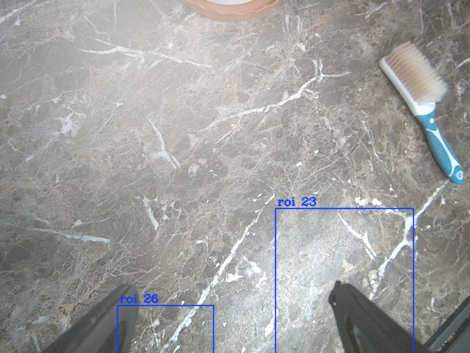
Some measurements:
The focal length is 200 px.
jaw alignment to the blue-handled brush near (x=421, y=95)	24.4 centimetres right; 5.7 centimetres up
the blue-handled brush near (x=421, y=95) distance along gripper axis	22.0 centimetres
